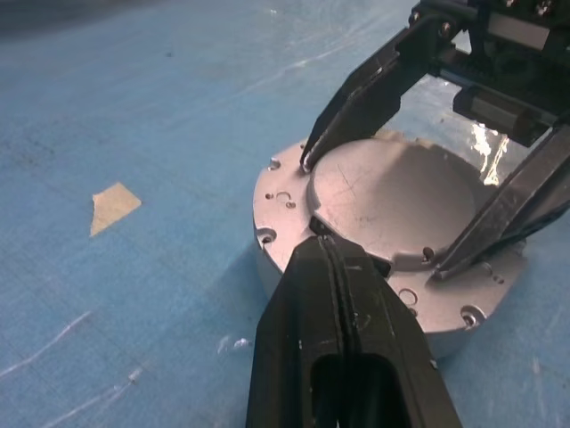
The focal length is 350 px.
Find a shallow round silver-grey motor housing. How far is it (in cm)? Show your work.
Location: (398, 196)
Edges: (257, 184), (515, 279)
Apparent size = √((515 − 257)² + (279 − 184)²) = 275 px
Real size ≈ 8.9 cm
Depth = focal length × real size / apparent size = 350 × 8.9 / 275 = 11.3 cm
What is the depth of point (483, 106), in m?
0.136
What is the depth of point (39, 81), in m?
0.274
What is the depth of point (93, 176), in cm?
19.0
